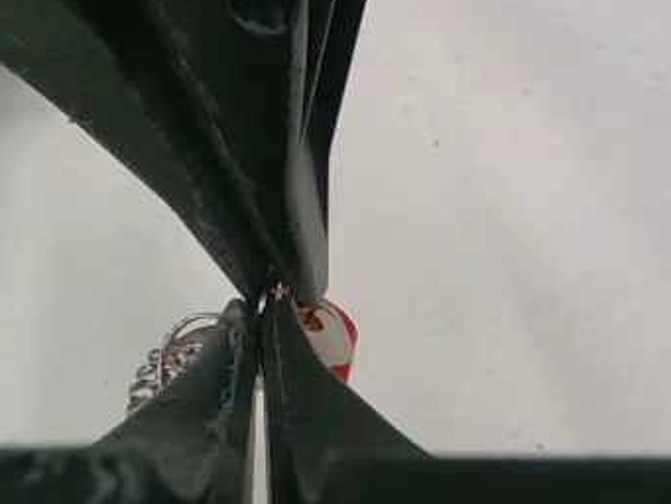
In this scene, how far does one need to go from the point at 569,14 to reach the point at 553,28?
0.029 m

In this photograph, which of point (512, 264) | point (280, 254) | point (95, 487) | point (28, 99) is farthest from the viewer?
point (28, 99)

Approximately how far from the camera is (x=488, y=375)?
0.340 meters

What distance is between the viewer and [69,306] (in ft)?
1.088

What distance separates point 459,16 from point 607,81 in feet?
0.371

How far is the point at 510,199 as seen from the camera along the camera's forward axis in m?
0.425

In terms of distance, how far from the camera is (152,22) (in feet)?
0.305

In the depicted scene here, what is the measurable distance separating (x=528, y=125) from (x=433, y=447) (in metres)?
0.240

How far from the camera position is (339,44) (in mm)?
141

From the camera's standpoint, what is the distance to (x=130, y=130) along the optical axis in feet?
0.344

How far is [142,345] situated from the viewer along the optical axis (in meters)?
0.323

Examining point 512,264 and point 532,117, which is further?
point 532,117

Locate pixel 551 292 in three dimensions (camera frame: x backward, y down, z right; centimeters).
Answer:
(-38.0, 1.9, 10.3)

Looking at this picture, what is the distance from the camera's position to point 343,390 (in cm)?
10.0

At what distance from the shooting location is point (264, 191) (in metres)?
0.117

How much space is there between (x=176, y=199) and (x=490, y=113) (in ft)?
1.272

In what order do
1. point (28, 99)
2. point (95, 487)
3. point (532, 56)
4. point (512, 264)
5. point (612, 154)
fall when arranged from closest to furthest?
1. point (95, 487)
2. point (512, 264)
3. point (28, 99)
4. point (612, 154)
5. point (532, 56)

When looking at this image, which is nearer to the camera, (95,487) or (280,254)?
(95,487)

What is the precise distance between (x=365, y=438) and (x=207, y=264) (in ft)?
0.927

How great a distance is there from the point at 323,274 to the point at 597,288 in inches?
10.63

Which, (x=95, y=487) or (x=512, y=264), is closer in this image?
(x=95, y=487)

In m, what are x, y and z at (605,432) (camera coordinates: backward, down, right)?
(-0.328, 0.074, 0.111)

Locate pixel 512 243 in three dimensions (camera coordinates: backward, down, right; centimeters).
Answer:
(-40.1, -0.5, 9.0)
